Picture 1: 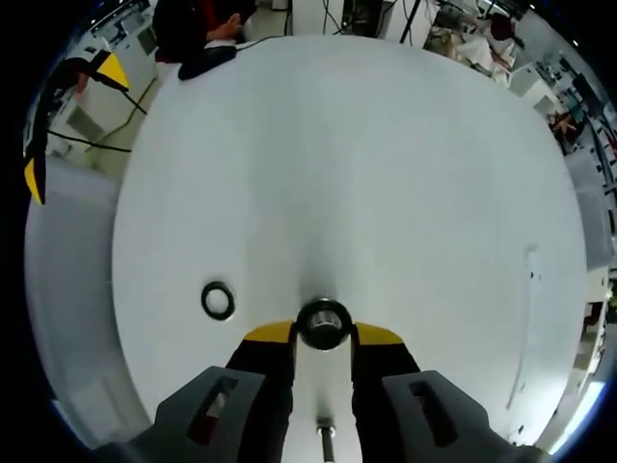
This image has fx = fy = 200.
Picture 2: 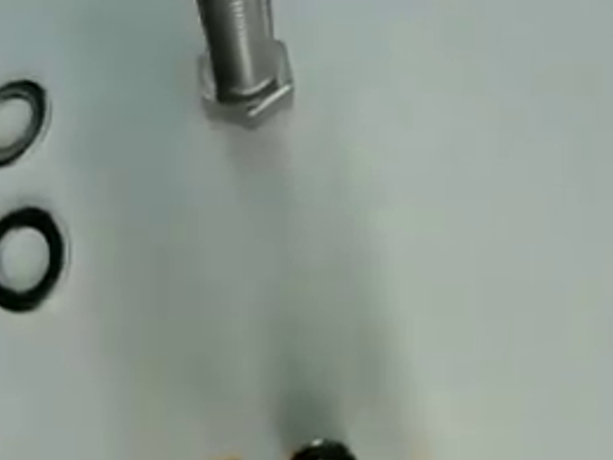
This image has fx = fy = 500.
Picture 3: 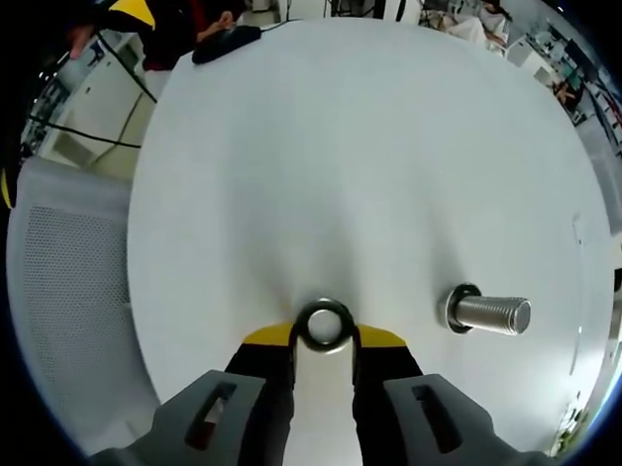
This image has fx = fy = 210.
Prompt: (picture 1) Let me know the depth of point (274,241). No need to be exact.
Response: 171 mm

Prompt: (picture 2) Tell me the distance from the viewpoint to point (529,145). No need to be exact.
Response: 160 mm

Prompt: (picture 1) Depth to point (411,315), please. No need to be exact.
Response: 161 mm

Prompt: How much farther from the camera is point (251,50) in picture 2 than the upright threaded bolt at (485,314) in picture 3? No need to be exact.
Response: 56 mm

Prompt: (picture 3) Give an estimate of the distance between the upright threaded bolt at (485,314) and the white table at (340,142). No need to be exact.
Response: 150 mm

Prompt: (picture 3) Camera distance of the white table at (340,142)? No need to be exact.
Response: 149 mm

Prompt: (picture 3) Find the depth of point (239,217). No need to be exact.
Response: 140 mm

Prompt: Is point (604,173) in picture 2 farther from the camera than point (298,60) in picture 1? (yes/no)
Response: no

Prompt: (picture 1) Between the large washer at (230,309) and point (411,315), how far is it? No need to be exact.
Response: 160 mm

